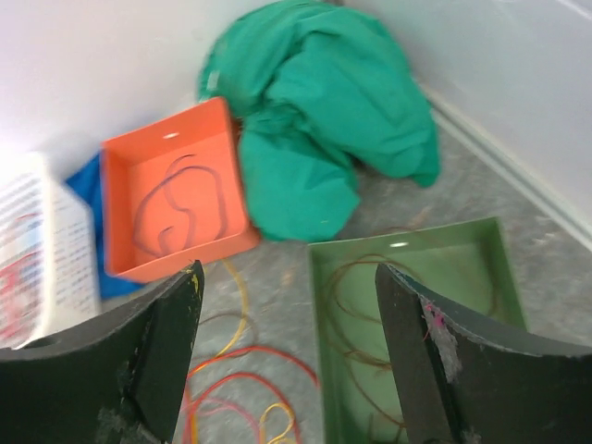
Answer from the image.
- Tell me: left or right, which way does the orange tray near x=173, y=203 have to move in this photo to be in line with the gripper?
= right
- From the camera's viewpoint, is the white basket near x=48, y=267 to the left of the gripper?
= Yep
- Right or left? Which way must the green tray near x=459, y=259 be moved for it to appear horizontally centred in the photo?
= left
